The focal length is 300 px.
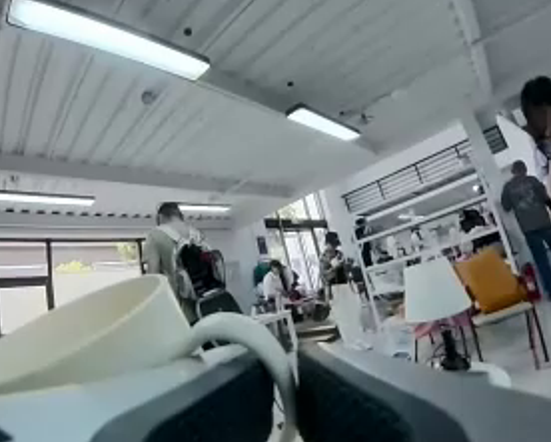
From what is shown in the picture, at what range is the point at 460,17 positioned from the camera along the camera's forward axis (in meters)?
2.059

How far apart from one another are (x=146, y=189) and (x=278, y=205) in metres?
2.452

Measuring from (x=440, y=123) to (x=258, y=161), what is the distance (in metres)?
2.769

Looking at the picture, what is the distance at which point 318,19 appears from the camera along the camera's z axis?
2.026m

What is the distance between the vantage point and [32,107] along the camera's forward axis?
2.107 metres

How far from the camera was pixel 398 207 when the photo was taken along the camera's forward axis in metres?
4.338

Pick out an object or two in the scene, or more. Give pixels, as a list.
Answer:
- bit tilted (76, 333)

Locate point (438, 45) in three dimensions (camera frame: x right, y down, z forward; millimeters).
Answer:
(1684, -1792, 2532)

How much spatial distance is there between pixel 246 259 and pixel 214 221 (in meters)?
1.030

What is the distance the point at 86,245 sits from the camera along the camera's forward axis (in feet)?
16.080

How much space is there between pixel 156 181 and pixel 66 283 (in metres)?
2.586

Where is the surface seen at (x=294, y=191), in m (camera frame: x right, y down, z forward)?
(0.355, -0.556, 5.508)

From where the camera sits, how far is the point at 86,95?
2.204 meters

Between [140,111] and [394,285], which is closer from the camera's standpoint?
[140,111]

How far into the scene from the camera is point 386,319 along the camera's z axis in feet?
14.021

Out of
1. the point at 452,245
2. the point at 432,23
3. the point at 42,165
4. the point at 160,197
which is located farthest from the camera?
the point at 160,197

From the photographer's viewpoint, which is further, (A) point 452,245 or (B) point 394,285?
(B) point 394,285

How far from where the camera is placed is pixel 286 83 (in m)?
2.752
